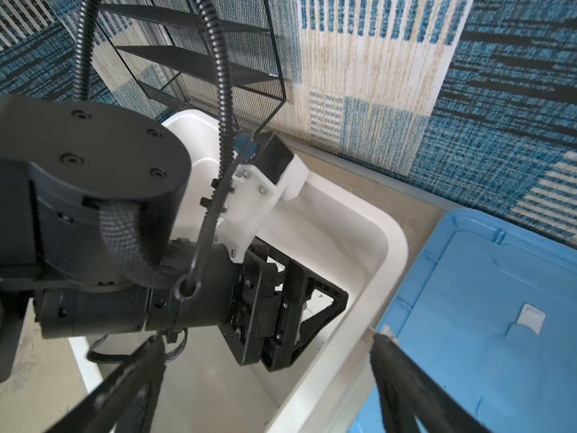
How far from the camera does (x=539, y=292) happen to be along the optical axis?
315mm

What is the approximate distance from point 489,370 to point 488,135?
258 millimetres

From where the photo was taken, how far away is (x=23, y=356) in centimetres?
35.1

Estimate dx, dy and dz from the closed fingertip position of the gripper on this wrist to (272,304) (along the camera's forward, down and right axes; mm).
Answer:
(62, 3, -2)

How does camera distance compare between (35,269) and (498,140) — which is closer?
(35,269)

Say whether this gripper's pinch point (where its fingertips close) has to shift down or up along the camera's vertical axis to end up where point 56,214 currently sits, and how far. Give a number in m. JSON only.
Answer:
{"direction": "up", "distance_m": 0.050}

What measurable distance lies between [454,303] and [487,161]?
0.18 metres

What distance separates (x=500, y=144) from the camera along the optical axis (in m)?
0.33

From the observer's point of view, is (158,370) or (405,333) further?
(405,333)

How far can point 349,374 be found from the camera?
15.3 cm

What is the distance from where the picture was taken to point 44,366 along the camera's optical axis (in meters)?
0.34

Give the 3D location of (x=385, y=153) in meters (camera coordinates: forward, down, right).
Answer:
(0.439, -0.103, 0.166)

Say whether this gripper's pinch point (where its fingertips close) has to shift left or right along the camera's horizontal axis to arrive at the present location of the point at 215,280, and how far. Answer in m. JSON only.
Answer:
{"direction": "left", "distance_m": 0.039}

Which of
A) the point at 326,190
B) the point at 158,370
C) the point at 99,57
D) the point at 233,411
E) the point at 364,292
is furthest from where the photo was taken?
the point at 99,57

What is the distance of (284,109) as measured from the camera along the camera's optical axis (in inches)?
19.97

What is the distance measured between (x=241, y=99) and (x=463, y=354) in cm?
53.9

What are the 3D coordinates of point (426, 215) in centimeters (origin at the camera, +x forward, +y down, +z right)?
(39.2, -0.2, 20.9)

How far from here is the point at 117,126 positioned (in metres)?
0.10

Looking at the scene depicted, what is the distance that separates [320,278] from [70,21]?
686 millimetres

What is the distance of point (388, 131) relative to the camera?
40.5 centimetres

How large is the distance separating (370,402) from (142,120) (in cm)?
32.8

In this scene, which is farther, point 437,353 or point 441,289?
point 441,289

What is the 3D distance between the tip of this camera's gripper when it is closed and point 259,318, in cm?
5.9

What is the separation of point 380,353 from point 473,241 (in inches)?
13.33

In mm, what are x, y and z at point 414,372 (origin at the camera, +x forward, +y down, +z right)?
(77, 44, 37)

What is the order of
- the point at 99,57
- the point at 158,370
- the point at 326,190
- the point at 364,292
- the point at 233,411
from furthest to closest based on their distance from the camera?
the point at 99,57, the point at 233,411, the point at 326,190, the point at 364,292, the point at 158,370

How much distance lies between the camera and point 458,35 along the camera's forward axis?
0.915 ft
